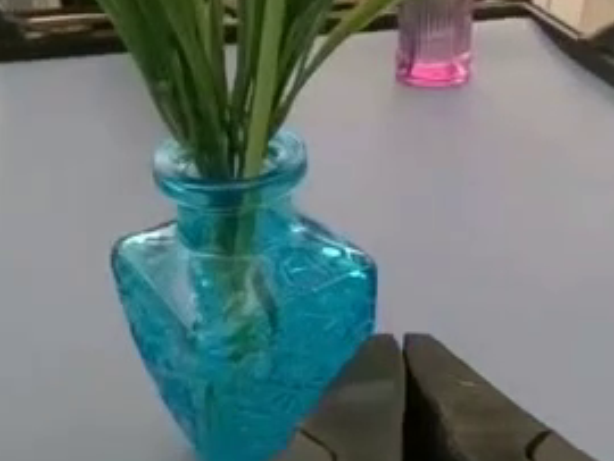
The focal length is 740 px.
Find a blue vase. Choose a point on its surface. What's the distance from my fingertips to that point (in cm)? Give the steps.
Where the fingertips would meet: pixel (406, 367), depth ≈ 10.9 cm
Blue vase: pixel (233, 323), depth ≈ 22.2 cm
Ahead = object depth - fingertip depth = 22.2 - 10.9 = 11.3 cm
Right of the fingertips ≈ -4.1 cm
Down from the fingertips ≈ 0.6 cm
Distance = √(ahead² + right² + down²) = √(11.3² + (-4.1)² + 0.6²) = 12.0 cm
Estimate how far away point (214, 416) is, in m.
0.235
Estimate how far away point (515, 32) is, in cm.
74.3
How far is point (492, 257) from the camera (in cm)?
40.2
